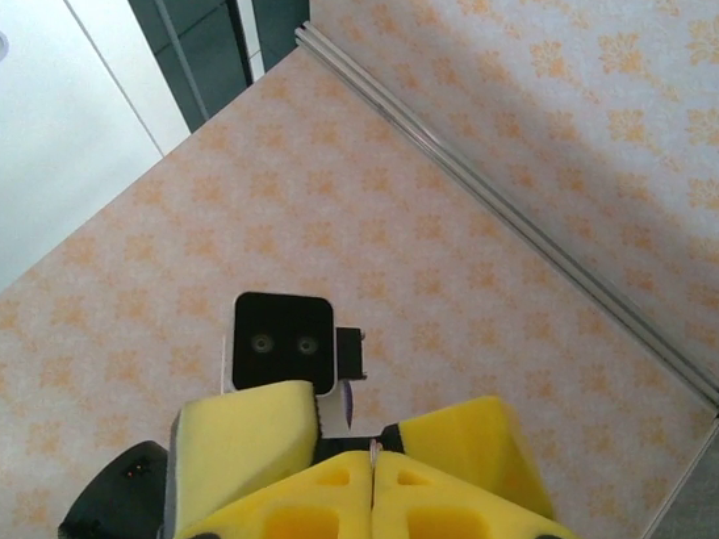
Measure how far the spot at (451, 529) and the spot at (377, 17) are from each other. (Unit: millimeters) No need to be exact. Number only. -> 835
I'd like the distance from the camera to the spot at (377, 17). (Unit: millimeters) No need to be exact. Number only. -> 791
Depth to the spot at (451, 529), please. (Unit: millimeters) No need to be exact. Number only. -> 70
Between the spot at (222, 255) and the spot at (118, 75), how far is it (millimeters)? No need to be exact. Number only. -> 1785
Looking at this photo, is the spot at (619, 538) or the spot at (118, 75) farther from where the picture was taken? -> spot at (118, 75)
